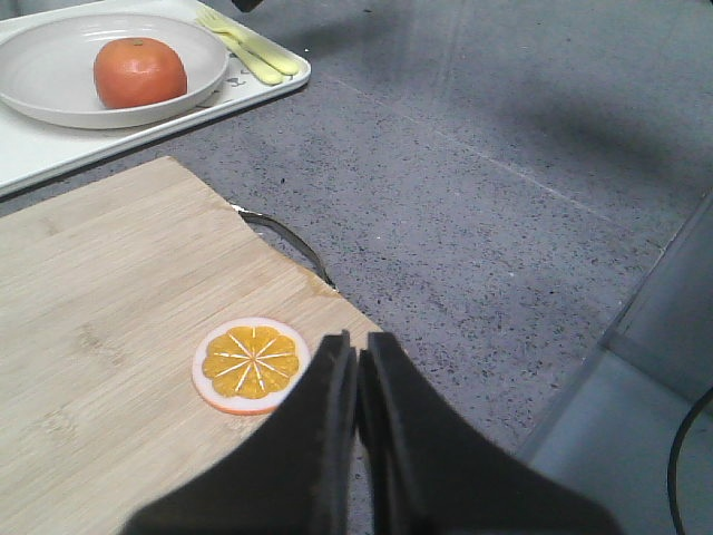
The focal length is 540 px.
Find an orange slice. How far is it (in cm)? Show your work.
Location: (248, 362)
Opposite edges: (216, 407), (277, 322)
Size in pixels = sqrt((277 - 216)**2 + (407 - 322)**2) = 105 px
True size ~ 5.5 cm
Depth = focal length * true size / size in pixels = 540 * 5.5 / 105 = 28.3 cm
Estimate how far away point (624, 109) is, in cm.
56.2
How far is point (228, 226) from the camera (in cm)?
35.5
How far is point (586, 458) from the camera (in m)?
1.201
